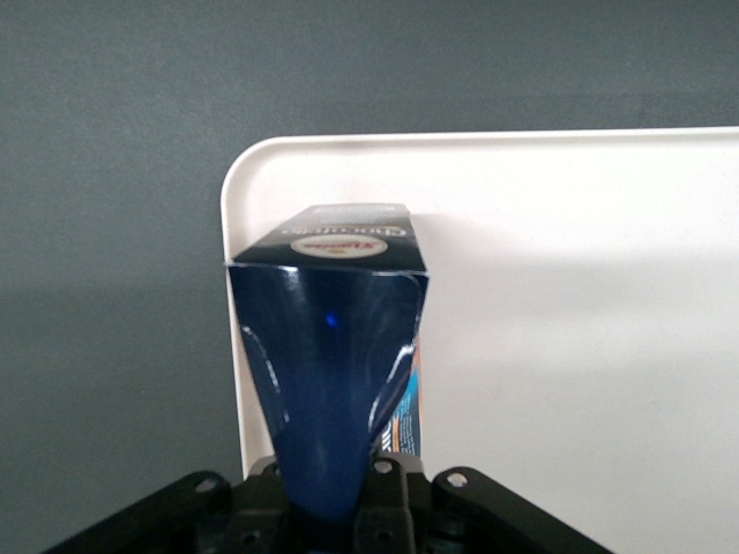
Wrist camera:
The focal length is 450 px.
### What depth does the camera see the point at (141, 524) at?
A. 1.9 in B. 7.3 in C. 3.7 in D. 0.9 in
C

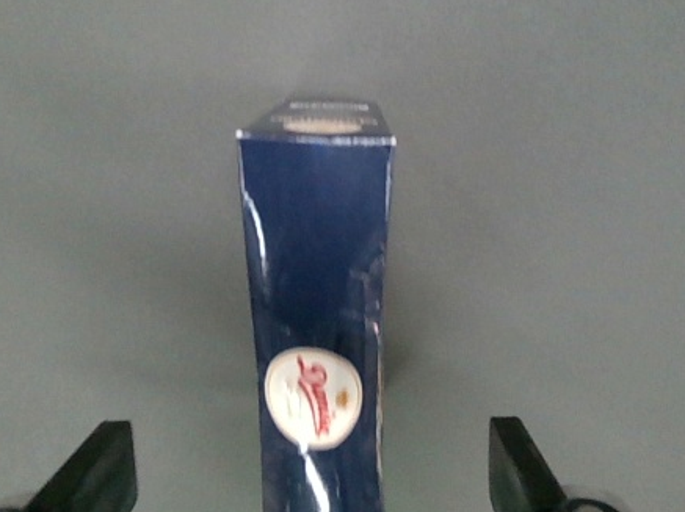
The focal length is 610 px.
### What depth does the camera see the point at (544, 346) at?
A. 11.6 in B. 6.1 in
A

